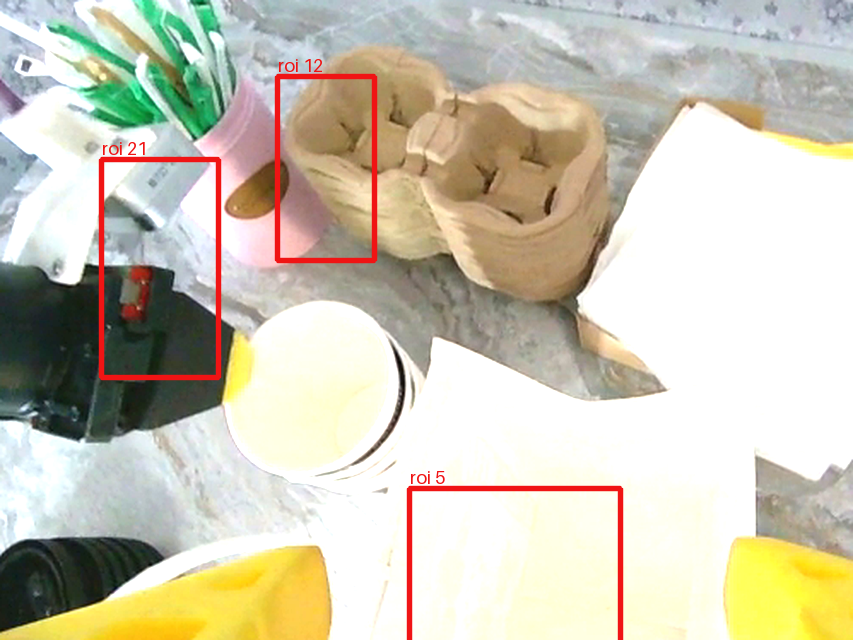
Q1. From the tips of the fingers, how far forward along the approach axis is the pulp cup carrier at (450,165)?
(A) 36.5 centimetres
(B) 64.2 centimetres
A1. A

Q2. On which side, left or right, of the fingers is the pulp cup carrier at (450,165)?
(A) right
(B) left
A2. B

